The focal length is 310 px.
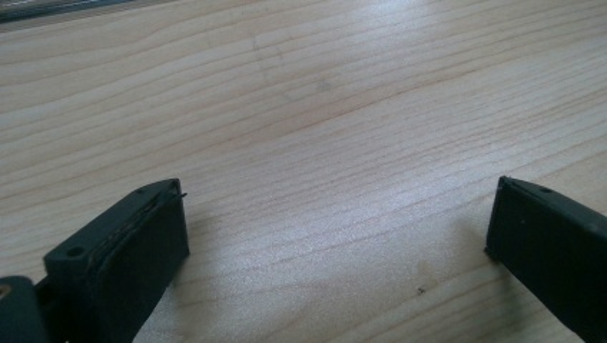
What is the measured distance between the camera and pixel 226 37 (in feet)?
0.457

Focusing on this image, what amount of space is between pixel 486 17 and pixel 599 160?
0.078 m

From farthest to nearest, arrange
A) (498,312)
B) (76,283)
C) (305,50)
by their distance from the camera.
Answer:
1. (305,50)
2. (498,312)
3. (76,283)

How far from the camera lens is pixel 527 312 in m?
0.089

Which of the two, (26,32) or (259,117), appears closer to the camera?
(259,117)

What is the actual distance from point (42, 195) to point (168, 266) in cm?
6.7

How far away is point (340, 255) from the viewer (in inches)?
3.82

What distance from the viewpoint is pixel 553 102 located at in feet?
0.398

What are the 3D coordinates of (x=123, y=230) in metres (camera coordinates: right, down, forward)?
(-0.036, 0.012, 0.063)

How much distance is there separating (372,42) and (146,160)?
4.16 inches

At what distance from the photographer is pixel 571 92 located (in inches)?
4.85

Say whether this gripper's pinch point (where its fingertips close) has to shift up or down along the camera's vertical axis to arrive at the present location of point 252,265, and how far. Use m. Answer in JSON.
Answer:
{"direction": "down", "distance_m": 0.022}

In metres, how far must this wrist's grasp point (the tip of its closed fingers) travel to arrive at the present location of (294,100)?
0.039

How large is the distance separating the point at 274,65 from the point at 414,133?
0.064m

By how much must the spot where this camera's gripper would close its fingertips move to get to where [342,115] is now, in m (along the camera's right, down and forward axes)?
(0.006, -0.029, 0.007)

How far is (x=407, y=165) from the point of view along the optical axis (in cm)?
11.0

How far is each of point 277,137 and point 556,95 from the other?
112mm

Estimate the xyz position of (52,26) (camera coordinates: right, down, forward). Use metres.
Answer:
(-0.117, -0.068, 0.143)

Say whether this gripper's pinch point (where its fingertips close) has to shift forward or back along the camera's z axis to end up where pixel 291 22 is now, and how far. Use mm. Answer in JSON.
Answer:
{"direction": "forward", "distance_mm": 30}

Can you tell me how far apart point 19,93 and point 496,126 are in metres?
0.191

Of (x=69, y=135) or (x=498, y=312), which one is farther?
(x=69, y=135)

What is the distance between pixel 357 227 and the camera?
101mm

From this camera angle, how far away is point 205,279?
95 mm

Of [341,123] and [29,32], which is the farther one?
[29,32]

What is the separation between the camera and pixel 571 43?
0.135 meters

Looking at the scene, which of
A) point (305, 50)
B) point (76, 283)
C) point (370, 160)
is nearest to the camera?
point (76, 283)

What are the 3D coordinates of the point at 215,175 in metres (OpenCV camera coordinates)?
(-0.031, 0.001, 0.110)
